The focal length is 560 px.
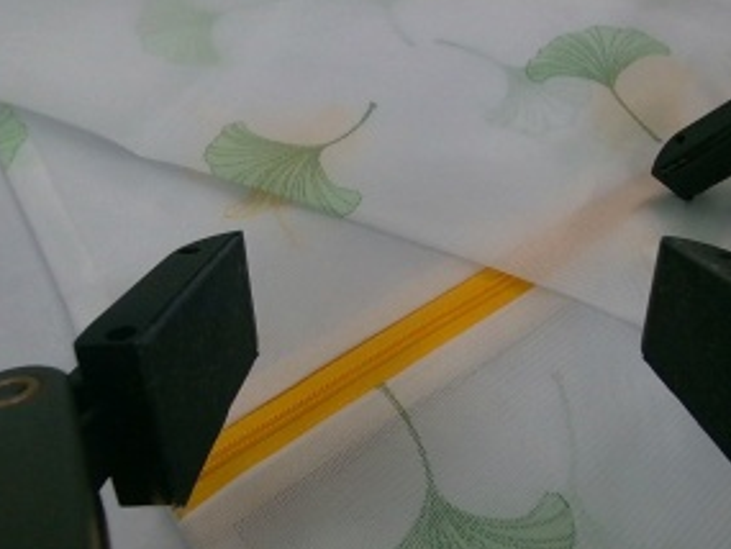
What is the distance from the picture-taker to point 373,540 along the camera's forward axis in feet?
0.39

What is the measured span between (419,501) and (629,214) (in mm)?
106

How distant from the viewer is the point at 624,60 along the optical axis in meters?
0.20

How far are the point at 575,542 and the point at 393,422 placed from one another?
0.159ft

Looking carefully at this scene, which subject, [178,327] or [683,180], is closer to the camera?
[178,327]

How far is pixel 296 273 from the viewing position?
157mm

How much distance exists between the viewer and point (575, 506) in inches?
4.78

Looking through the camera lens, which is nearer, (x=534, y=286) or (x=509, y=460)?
(x=509, y=460)

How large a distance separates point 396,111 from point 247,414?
0.368 ft

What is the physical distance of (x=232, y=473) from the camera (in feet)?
0.42

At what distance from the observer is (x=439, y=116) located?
0.19 meters

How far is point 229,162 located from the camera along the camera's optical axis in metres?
0.18

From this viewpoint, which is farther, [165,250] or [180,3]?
[180,3]

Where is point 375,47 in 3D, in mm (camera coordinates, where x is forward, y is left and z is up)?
(210, -4, 85)

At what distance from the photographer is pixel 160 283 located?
0.08 m

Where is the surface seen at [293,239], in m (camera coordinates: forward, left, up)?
(0.164, 0.020, 0.010)

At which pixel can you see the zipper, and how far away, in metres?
(383, 360), 0.143 metres

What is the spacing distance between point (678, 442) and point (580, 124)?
108mm
